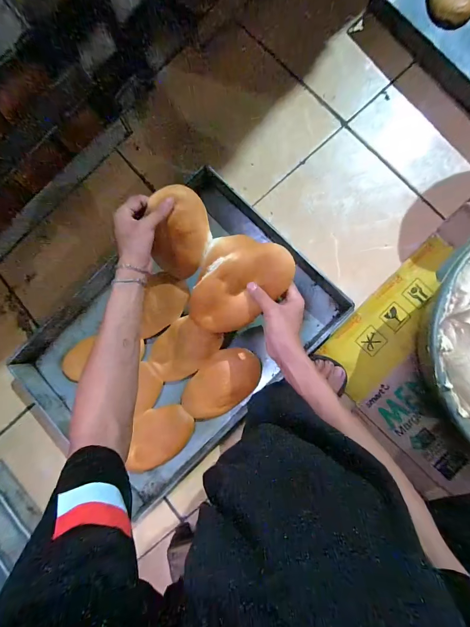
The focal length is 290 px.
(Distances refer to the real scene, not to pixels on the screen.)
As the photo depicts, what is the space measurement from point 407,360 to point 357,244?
10.13 inches

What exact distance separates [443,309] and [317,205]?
1.124 ft

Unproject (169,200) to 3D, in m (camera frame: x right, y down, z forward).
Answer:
(-0.100, -0.172, 0.438)

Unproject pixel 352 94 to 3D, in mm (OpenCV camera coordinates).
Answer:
(254, -476, 624)

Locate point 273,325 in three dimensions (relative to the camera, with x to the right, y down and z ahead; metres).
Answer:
(0.059, 0.019, 0.442)

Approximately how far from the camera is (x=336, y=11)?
0.623 m

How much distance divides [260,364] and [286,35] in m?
0.742

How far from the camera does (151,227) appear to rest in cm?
42.8

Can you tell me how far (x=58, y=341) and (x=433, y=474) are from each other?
0.824 m

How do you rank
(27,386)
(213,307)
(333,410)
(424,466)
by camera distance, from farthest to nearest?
1. (27,386)
2. (424,466)
3. (213,307)
4. (333,410)

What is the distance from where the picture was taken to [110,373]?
1.248 ft

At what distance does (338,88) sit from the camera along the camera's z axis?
0.625 meters

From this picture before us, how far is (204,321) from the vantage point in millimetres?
495

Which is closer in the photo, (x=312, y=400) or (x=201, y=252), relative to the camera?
(x=312, y=400)

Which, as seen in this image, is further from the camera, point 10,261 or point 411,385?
point 10,261

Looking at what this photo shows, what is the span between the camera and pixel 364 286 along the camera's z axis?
23.99 inches

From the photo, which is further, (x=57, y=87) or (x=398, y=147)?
(x=398, y=147)

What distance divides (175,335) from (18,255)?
0.404 meters

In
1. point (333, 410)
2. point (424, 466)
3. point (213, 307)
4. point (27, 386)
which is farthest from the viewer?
point (27, 386)

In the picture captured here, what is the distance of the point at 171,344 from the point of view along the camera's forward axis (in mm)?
587

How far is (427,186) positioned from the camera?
1.998ft

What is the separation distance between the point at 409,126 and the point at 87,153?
70.0cm

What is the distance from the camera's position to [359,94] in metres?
0.623
